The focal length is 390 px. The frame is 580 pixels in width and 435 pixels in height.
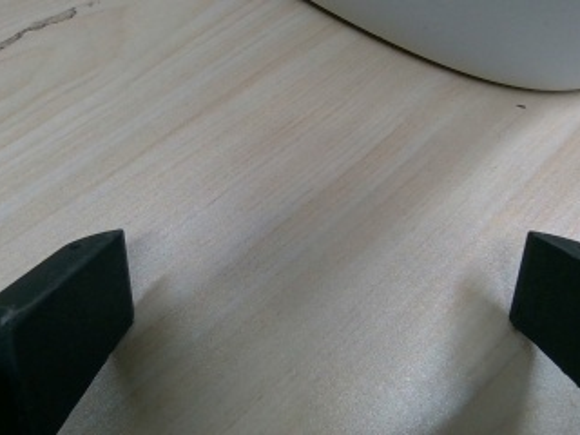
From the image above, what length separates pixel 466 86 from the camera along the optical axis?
134 millimetres

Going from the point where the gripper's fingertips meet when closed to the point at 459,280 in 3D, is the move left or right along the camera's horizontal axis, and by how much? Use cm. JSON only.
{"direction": "right", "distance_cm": 3.6}

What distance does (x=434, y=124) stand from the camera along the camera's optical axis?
127mm

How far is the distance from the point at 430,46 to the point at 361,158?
1.90 inches

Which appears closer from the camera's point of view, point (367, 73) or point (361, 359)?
point (361, 359)

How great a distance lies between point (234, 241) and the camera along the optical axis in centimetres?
10.8

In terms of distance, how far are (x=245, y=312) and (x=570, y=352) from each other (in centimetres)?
6.9

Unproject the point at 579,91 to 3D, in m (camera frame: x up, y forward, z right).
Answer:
(0.043, 0.134, 0.098)

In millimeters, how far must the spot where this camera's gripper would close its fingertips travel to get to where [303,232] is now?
7

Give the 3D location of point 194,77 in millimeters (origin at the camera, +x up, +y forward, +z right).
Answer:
(48, 135, -33)

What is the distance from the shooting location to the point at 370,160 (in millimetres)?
120

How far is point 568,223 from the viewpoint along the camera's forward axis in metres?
0.111

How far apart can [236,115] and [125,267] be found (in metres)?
0.065

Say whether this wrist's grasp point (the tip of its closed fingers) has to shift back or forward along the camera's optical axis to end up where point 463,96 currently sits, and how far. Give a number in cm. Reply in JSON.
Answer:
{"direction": "forward", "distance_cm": 1.8}

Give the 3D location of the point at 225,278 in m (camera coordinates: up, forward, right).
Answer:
(-0.016, 0.103, -0.017)

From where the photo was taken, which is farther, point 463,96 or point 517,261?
point 463,96

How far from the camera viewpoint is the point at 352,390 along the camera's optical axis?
0.091 m

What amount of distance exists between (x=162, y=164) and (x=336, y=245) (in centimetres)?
5.8

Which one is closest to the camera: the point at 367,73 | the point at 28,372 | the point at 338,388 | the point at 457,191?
the point at 28,372

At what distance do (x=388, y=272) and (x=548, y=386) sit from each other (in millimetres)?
44

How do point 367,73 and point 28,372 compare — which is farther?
point 367,73

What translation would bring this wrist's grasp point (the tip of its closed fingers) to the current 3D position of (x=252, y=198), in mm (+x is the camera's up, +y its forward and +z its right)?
(13, 0, -19)

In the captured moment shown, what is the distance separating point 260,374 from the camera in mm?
92

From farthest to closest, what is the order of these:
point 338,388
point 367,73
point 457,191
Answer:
1. point 367,73
2. point 457,191
3. point 338,388

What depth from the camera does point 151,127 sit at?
125 millimetres

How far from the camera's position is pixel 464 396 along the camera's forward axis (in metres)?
0.091
